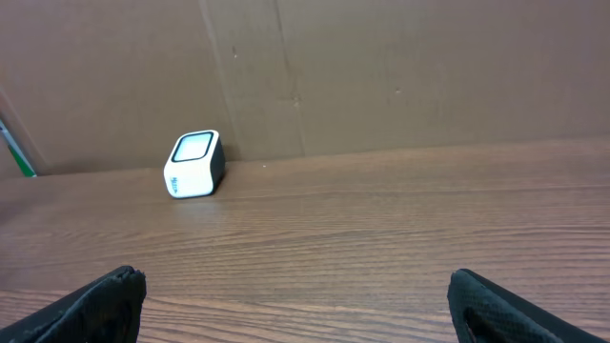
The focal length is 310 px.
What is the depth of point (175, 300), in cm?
34.7
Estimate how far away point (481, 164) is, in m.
0.50
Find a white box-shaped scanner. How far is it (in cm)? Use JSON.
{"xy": [193, 171], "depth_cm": 54.9}
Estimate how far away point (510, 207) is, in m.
0.39
